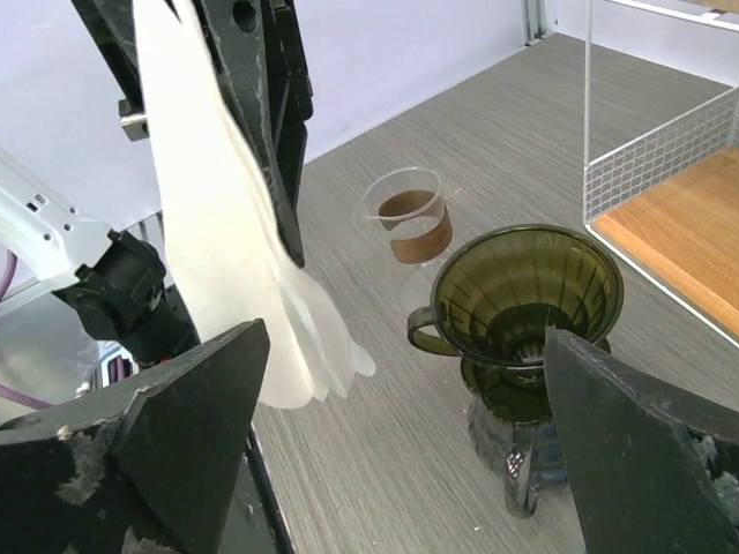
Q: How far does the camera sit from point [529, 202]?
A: ~57.0 cm
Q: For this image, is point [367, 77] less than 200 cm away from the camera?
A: yes
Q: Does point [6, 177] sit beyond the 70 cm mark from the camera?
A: no
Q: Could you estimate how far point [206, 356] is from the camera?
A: ~11.4 cm
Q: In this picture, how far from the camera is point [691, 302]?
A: ~40.7 cm
